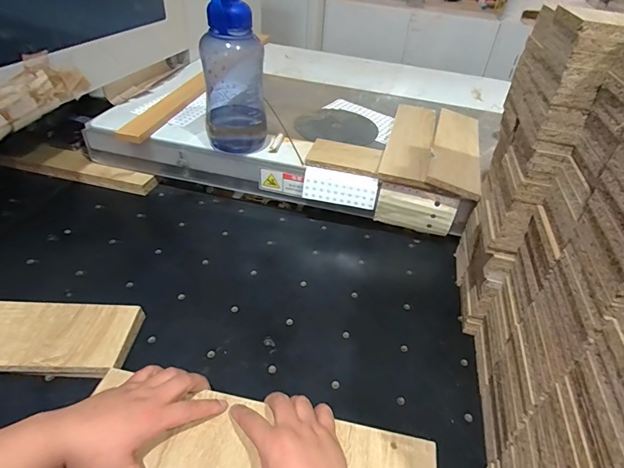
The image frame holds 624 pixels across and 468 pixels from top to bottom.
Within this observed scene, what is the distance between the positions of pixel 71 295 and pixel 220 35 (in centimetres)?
45.4

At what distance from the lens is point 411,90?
3.354 feet

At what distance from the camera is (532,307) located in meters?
0.39

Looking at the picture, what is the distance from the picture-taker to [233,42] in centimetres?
61.7

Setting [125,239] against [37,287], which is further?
[125,239]

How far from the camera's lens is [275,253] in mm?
676

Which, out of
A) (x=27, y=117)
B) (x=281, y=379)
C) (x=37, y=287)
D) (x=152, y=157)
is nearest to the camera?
(x=281, y=379)

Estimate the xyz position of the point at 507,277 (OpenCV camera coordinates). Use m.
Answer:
(0.250, 0.055, 0.475)

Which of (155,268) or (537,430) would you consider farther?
(155,268)

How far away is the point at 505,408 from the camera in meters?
0.40

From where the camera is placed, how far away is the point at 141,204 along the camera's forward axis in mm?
768

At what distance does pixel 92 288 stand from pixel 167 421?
0.942ft

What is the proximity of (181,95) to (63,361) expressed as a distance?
598mm

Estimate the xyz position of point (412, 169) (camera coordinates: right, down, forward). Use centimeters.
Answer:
(17.8, -11.5, 65.7)

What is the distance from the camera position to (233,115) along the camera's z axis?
0.74m

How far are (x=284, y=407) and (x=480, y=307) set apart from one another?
296mm

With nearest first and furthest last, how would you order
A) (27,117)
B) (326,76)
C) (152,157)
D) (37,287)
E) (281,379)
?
1. (281,379)
2. (37,287)
3. (27,117)
4. (152,157)
5. (326,76)

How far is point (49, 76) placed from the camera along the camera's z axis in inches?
27.24

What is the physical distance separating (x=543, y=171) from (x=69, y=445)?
1.729ft

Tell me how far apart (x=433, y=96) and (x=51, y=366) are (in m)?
0.98

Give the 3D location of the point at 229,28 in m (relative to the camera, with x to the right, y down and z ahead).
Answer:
(-0.129, -0.324, 0.596)

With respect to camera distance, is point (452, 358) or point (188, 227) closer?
point (452, 358)

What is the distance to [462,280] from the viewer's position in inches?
24.23
